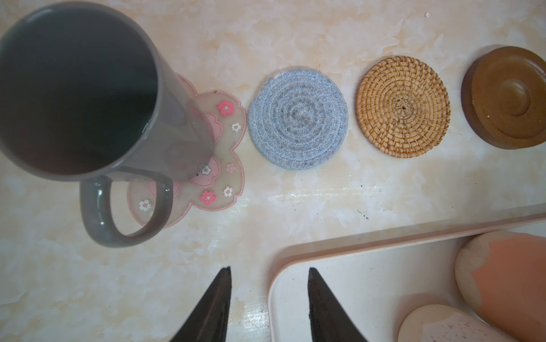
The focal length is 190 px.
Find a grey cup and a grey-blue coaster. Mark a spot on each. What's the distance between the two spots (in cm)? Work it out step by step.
Grey cup: pixel (79, 89), depth ~ 12.3 cm
Grey-blue coaster: pixel (297, 118), depth ~ 20.5 cm
Difference in the image plane ~ 15.2 cm
Depth difference = 20.5 - 12.3 = 8.2 cm
Straight-line distance = sqrt(difference in the image plane**2 + depth difference**2) = sqrt(15.2**2 + 8.2**2) = 17.3 cm
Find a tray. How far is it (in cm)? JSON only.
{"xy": [354, 245], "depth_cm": 20.2}
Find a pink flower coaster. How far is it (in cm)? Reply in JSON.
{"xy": [224, 148], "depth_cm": 20.5}
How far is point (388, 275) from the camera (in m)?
0.20
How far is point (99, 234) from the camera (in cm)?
10.0
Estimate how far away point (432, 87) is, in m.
0.21
